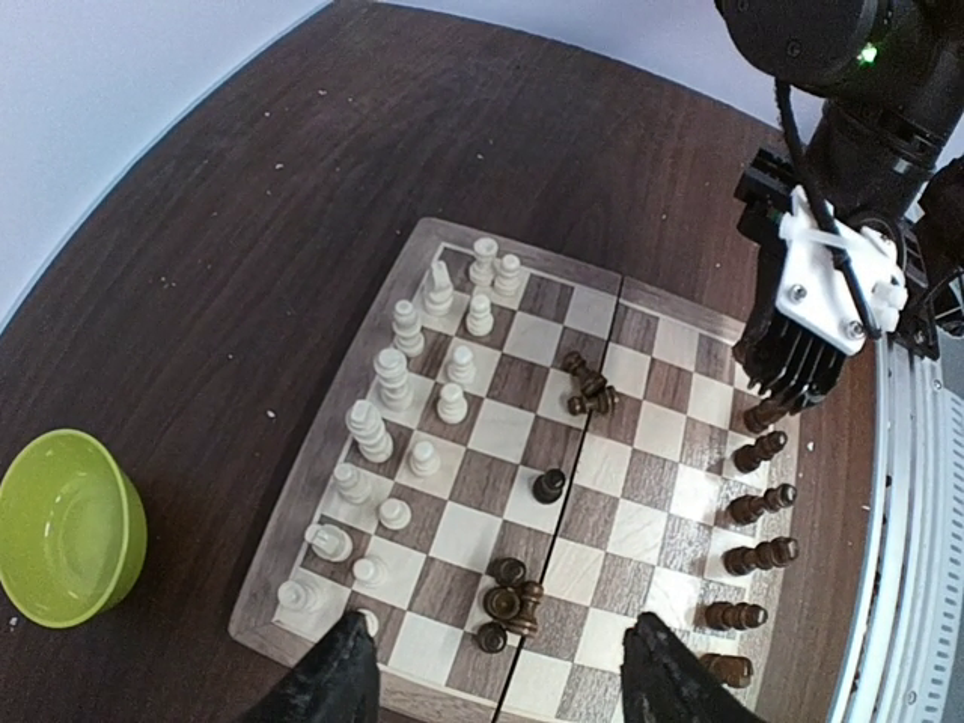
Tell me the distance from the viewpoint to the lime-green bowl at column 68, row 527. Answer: 233mm
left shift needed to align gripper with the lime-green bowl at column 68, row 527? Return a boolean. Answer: True
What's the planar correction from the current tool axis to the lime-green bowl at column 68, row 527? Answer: Left: 273mm, down: 97mm
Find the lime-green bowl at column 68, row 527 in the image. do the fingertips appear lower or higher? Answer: Lower
